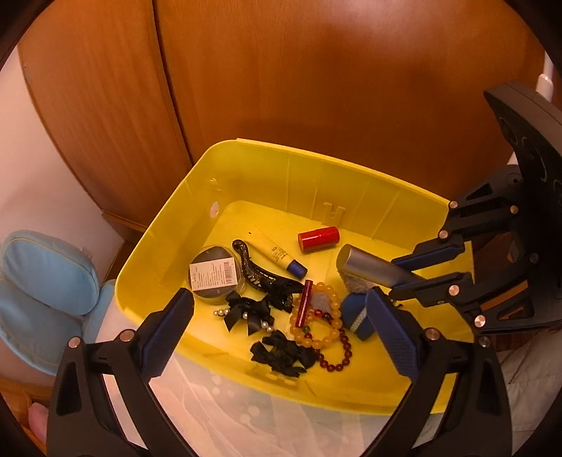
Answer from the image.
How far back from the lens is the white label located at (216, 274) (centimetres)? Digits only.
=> 25.4
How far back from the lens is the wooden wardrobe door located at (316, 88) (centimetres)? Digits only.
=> 23.5
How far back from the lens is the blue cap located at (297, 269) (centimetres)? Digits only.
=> 26.5
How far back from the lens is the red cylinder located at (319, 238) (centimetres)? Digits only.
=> 28.2
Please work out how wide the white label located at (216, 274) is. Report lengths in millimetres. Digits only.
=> 35
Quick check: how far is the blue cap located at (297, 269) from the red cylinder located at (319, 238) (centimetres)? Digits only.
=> 5.2
